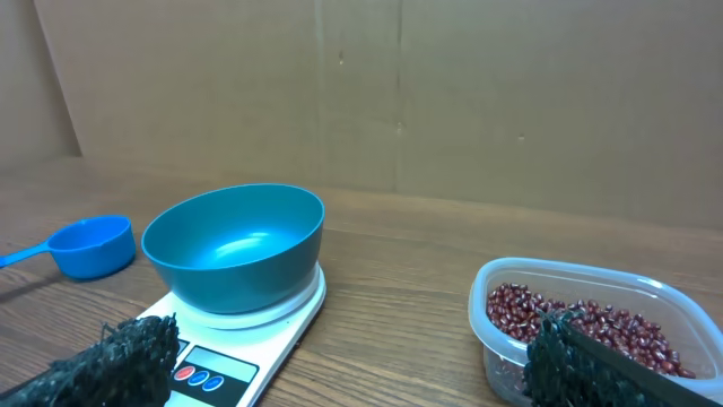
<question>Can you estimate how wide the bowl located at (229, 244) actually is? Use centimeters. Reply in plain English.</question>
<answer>About 13.5 centimetres, judging by the image.</answer>
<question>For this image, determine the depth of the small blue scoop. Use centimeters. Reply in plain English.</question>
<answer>About 42.6 centimetres.</answer>
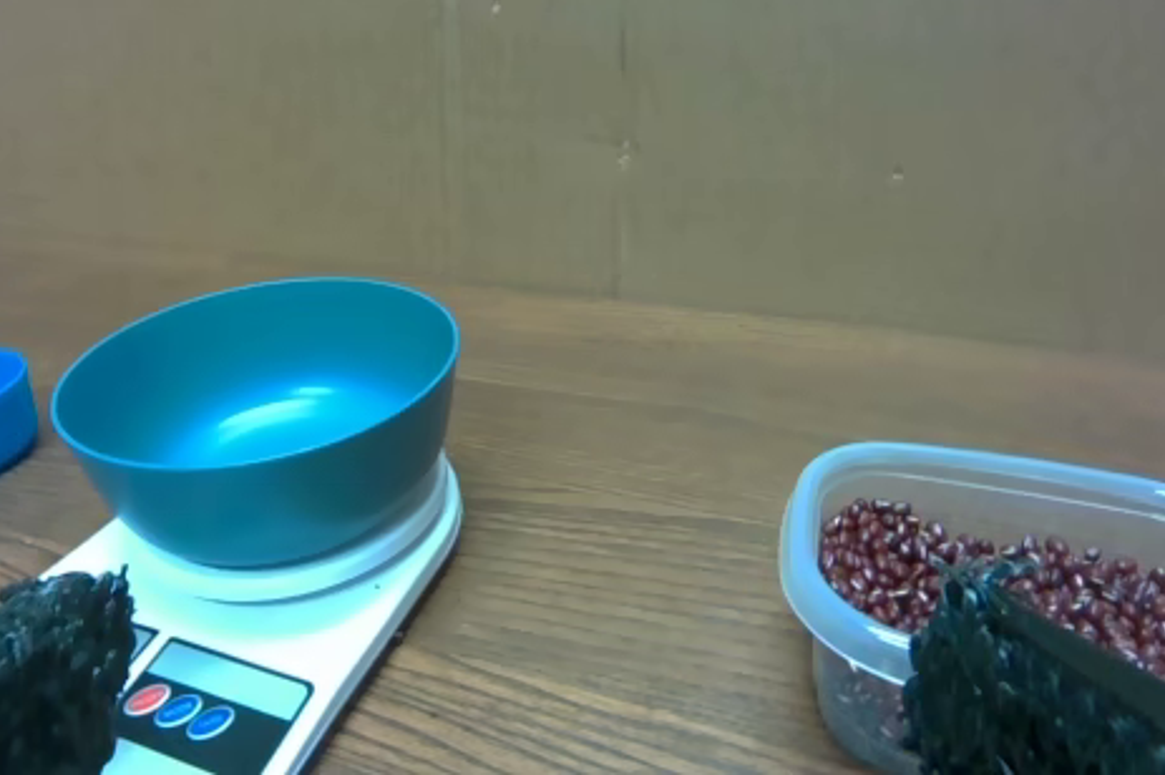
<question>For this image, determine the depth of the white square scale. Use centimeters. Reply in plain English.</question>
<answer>About 30.7 centimetres.</answer>
